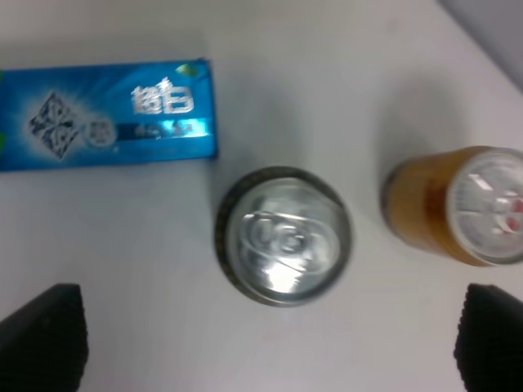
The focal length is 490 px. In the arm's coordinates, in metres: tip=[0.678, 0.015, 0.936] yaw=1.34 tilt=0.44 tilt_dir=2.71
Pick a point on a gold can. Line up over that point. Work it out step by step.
Gold can: at (458, 205)
Where the gripper would land: (249, 277)
Gap right in the picture ≈ 0.099 m
Gap up in the picture ≈ 0.032 m
Picture right, in the arm's axes = (cos(yaw), sin(yaw)) = (cos(1.34), sin(1.34)) = (0.229, 0.973)
Picture up, in the arm's axes = (-sin(yaw), cos(yaw)) = (-0.973, 0.229)
Move = gap right · picture right + gap up · picture up = 0.099 · (0.229, 0.973) + 0.032 · (-0.973, 0.229) = (-0.008, 0.104) m
Target = tip + move = (0.678, 0.015) + (-0.008, 0.104) = (0.670, 0.119) m
Distance to move = √((-0.008)² + 0.104²) = 0.104 m
Lined up already (within 0.02 m)? 0.104 ≥ 0.02, so no
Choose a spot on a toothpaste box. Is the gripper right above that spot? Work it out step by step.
Toothpaste box: at (107, 114)
Where the gripper would land: (249, 277)
Gap right in the picture ≈ -0.073 m
Gap up in the picture ≈ 0.083 m
Picture right, in the arm's axes = (cos(yaw), sin(yaw)) = (cos(1.34), sin(1.34)) = (0.229, 0.973)
Picture up, in the arm's axes = (-sin(yaw), cos(yaw)) = (-0.973, 0.229)
Move = gap right · picture right + gap up · picture up = -0.073 · (0.229, 0.973) + 0.083 · (-0.973, 0.229) = (-0.097, -0.052) m
Target = tip + move = (0.678, 0.015) + (-0.097, -0.052) = (0.581, -0.037) m
Distance to move = √((-0.097)² + (-0.052)²) = 0.110 m
Lined up (within 0.02 m)? 0.110 ≥ 0.02, so no
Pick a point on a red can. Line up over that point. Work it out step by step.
Red can: at (283, 237)
Where the gripper would land: (249, 277)
Gap right in the picture ≈ 0.014 m
Gap up in the picture ≈ 0.018 m
Picture right, in the arm's axes = (cos(yaw), sin(yaw)) = (cos(1.34), sin(1.34)) = (0.229, 0.973)
Picture up, in the arm's axes = (-sin(yaw), cos(yaw)) = (-0.973, 0.229)
Move = gap right · picture right + gap up · picture up = 0.014 · (0.229, 0.973) + 0.018 · (-0.973, 0.229) = (-0.014, 0.018) m
Target = tip + move = (0.678, 0.015) + (-0.014, 0.018) = (0.664, 0.033) m
Distance to move = √((-0.014)² + 0.018²) = 0.023 m
Lined up already (within 0.02 m)? 0.023 ≥ 0.02, so no
